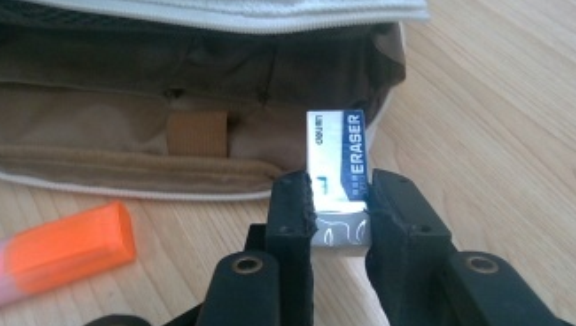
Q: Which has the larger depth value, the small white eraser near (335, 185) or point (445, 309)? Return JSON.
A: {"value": "small white eraser near (335, 185)"}
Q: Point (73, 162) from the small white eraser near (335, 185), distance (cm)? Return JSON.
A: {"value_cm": 12.9}
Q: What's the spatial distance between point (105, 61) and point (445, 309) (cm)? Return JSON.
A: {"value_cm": 18.7}
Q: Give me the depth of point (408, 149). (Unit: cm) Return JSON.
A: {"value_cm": 16.6}
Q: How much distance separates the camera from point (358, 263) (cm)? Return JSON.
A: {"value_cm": 14.2}
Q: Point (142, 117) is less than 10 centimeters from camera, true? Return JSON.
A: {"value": false}
